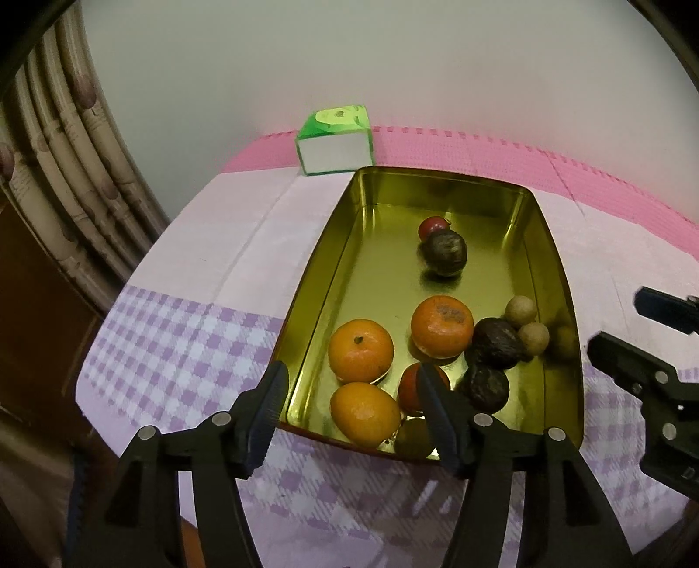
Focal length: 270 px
From where the picture was taken, the point at (239, 468) is about 6 cm away.
The depth of the point at (269, 223) is 29 cm.
The z-distance from the camera to the point at (293, 475) is 14 cm.
The point at (477, 163) appears at a camera distance of 33 cm.
Of the point at (245, 158) and the point at (365, 337), the one nearer the lens is the point at (365, 337).
Seen from the camera, the point at (287, 102) lies at a depth of 42 cm.
